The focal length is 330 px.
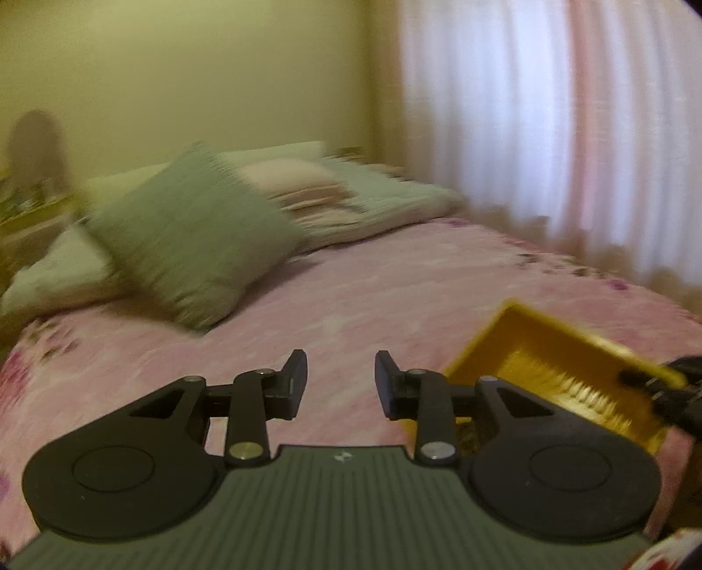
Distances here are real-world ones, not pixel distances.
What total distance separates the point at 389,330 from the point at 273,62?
1902 millimetres

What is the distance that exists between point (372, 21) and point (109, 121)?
1.86 metres

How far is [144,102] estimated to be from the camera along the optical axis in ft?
4.64

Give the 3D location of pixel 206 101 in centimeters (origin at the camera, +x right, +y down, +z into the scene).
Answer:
(-80.2, -103.9, 161.0)

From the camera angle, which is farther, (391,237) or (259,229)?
(391,237)

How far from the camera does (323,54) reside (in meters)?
1.83

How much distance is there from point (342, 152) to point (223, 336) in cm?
192.8

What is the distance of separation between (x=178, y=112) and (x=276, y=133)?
2.113 feet

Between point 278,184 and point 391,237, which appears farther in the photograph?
point 391,237

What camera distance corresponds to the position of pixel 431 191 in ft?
3.82

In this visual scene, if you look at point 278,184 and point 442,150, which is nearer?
point 278,184

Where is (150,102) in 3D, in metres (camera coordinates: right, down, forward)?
(-1.099, -0.999, 1.437)

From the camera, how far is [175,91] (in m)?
1.49

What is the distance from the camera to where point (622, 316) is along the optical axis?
499 millimetres

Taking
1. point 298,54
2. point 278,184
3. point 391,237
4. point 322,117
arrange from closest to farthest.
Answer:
point 278,184
point 391,237
point 298,54
point 322,117

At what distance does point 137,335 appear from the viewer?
0.57 m

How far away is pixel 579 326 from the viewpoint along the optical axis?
0.51m

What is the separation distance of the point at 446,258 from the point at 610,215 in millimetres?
855

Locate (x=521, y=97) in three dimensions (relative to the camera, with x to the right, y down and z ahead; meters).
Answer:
(0.846, -0.854, 1.206)

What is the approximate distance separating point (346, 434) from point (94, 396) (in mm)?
416

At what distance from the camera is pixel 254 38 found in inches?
61.91

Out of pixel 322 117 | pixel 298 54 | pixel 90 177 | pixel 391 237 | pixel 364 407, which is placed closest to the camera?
pixel 364 407

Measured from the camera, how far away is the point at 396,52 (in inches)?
68.09
